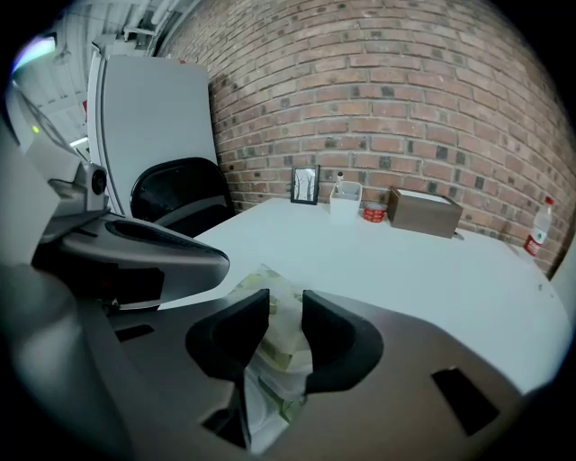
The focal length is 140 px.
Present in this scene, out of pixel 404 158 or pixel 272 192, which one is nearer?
pixel 404 158

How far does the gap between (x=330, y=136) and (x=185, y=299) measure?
58.9cm

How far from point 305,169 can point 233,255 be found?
15.62 inches

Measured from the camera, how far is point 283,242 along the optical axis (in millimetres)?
318

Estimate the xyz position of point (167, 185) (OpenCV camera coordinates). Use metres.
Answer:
(-0.451, -0.157, 0.408)

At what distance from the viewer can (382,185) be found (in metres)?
0.394

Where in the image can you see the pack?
(273, 345)

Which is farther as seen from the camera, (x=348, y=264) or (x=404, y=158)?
(x=404, y=158)

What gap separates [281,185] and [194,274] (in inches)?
22.33

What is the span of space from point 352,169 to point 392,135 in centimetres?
17.4

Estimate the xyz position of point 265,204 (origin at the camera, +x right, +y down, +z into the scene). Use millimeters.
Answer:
(-90, -90, 562)

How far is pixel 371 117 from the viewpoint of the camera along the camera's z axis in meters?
0.314

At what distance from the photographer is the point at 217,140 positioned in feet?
2.153

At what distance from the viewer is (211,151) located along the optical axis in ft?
1.924

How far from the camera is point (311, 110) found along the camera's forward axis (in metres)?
0.390

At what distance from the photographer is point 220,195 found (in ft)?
2.140

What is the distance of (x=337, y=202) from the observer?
0.381 metres

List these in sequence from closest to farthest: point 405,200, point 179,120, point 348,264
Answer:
point 348,264
point 405,200
point 179,120
